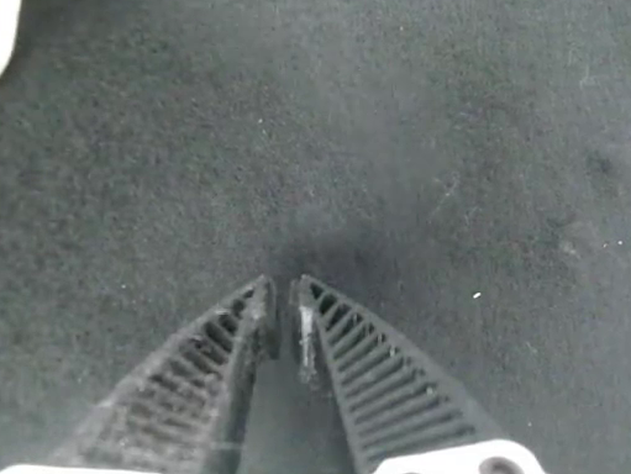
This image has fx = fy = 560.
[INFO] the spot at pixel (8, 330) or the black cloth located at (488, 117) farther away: black cloth located at (488, 117)
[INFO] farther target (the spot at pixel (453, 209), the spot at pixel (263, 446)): spot at pixel (453, 209)
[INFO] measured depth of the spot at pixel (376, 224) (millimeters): 161
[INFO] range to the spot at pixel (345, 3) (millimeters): 168
